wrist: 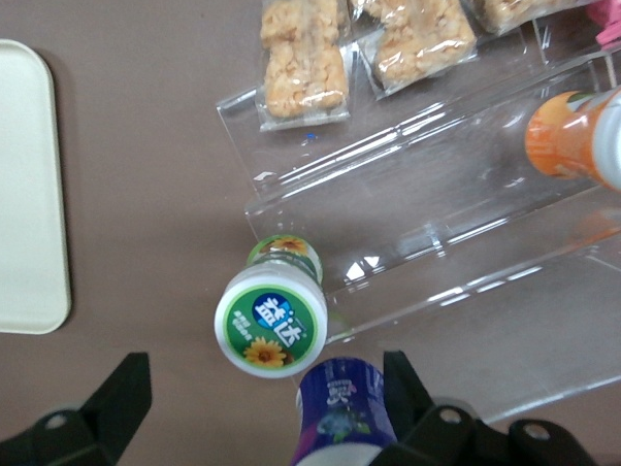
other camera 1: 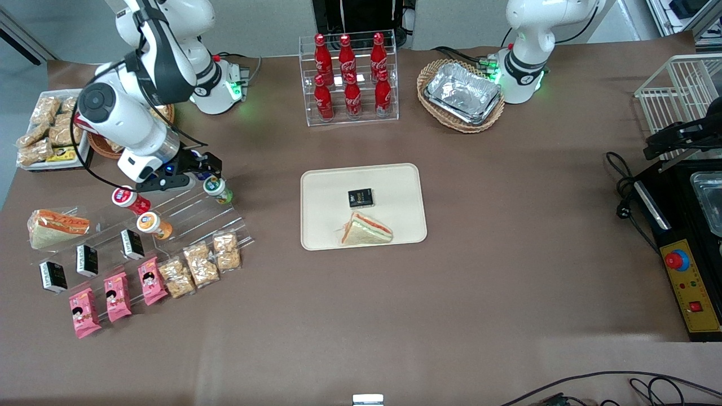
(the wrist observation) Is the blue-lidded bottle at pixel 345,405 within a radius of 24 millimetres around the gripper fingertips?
No
